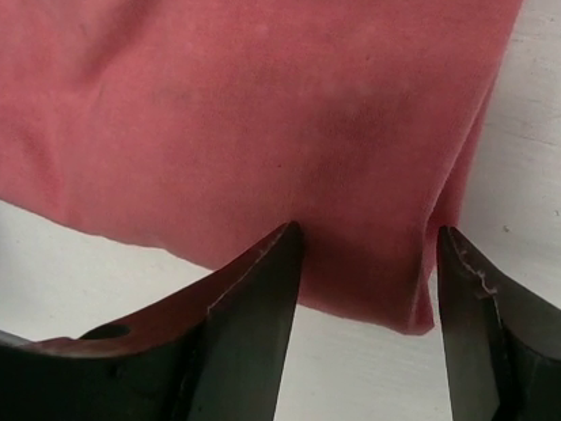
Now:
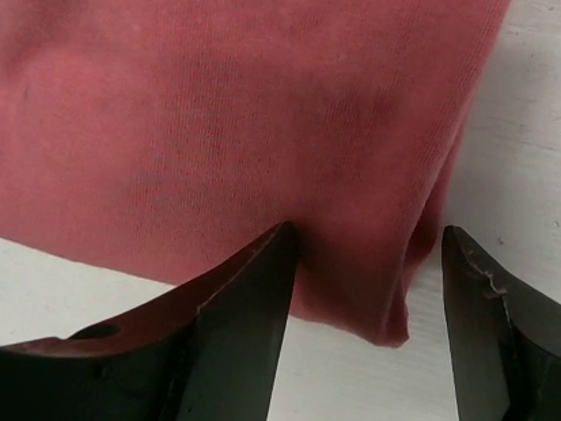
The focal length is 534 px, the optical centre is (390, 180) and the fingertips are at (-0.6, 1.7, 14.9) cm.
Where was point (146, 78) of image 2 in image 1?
[189, 74]
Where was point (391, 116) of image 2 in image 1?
[413, 114]
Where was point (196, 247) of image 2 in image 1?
[231, 231]
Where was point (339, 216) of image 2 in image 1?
[361, 208]
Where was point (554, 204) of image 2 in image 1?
[555, 194]
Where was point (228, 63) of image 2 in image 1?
[265, 65]
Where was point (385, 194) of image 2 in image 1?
[405, 183]
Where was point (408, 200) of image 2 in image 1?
[425, 188]
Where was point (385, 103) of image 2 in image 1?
[407, 102]
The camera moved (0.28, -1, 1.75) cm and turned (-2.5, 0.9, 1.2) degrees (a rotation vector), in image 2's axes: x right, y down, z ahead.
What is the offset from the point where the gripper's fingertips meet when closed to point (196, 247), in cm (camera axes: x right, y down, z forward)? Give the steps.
In image 1: (231, 231)
Lens distortion: small
Corrected for the turn = (231, 231) rotated by (2.5, -0.9, -1.2) degrees = (223, 211)
Disparity in y = 211 - 247 = -36 px
Pixels from centre = 211 - 180 = 31 px
Depth = (focal length * move down - pixels from centre * move ahead) / disparity = (534 * (-1) - 31 * 1.75) / (-36) = (-534 - 54.25) / (-36) = -588.25 / (-36) = 16.3 cm
Right of the camera = (x - centre x) * depth / focal length = (196 - 390) * 16.3 / 534 = -5.9 cm
Down from the camera = (y - centre y) * depth / focal length = (247 - 180) * 16.3 / 534 = 2.0 cm
Offset = (right, down, depth) - fingertips = (-5.9, 2.0, 16.3) - (-0.6, 1.7, 14.9) = (-5.3, 0.3, 1.4) cm
Between the fingers? no
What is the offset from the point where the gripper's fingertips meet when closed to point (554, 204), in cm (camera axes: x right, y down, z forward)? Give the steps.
In image 1: (555, 194)
Lens distortion: small
Corrected for the turn = (555, 194) rotated by (2.5, -0.9, -1.2) degrees = (546, 167)
Disparity in y = 167 - 204 = -37 px
Pixels from centre = 167 - 180 = -13 px
Depth = (focal length * move down - pixels from centre * move ahead) / disparity = (534 * (-1) - (-13) * 1.75) / (-37) = (-534 - (-22.75)) / (-37) = -511.25 / (-37) = 13.8 cm
Right of the camera = (x - centre x) * depth / focal length = (554 - 390) * 13.8 / 534 = 4.2 cm
Down from the camera = (y - centre y) * depth / focal length = (204 - 180) * 13.8 / 534 = 0.6 cm
Offset = (right, down, depth) - fingertips = (4.2, 0.6, 13.8) - (-0.6, 1.7, 14.9) = (4.8, -1.1, -1.1) cm
Between the fingers? maybe
